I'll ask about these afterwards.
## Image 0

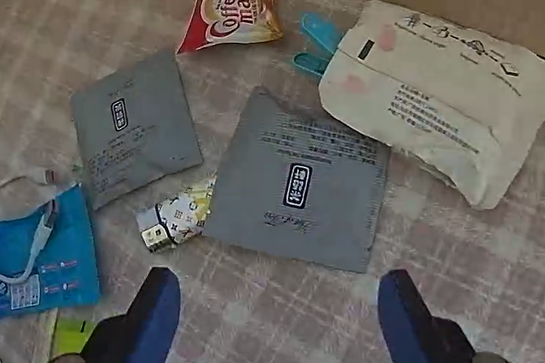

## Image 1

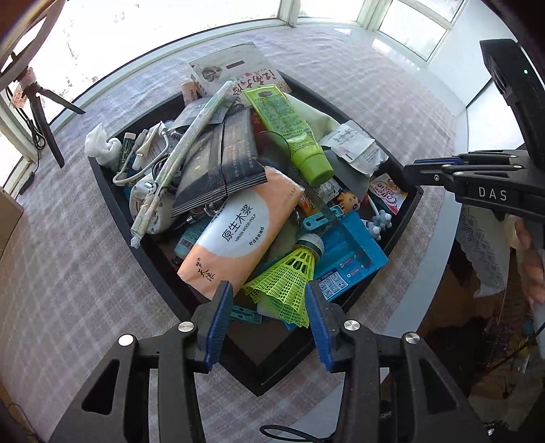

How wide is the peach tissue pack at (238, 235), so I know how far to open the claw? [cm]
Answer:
4.1 centimetres
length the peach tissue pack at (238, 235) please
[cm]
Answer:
9.9 centimetres
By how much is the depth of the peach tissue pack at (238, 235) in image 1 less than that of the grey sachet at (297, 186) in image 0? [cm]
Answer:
5.5 centimetres
